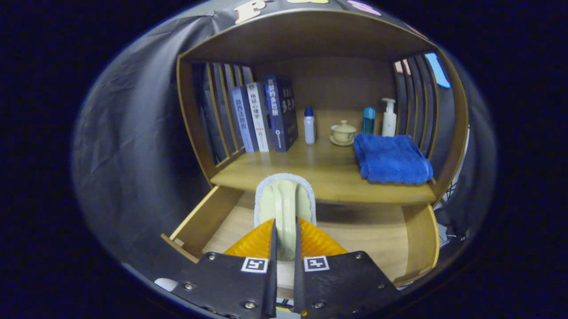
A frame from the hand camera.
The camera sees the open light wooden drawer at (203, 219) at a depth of 0.293 m.
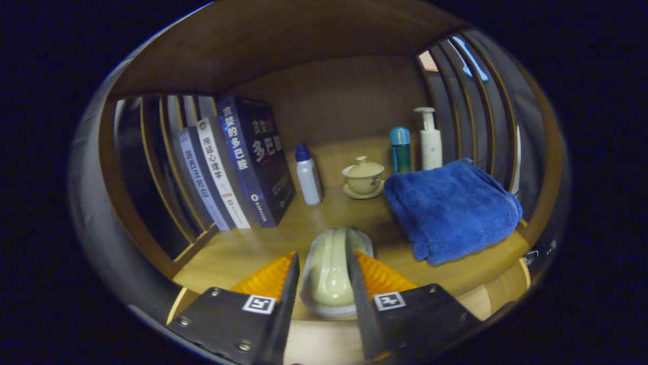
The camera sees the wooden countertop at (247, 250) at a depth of 0.242 m.
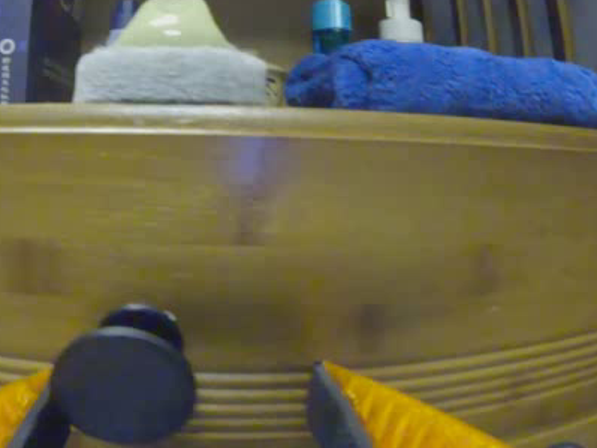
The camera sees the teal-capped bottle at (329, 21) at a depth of 0.419 m.
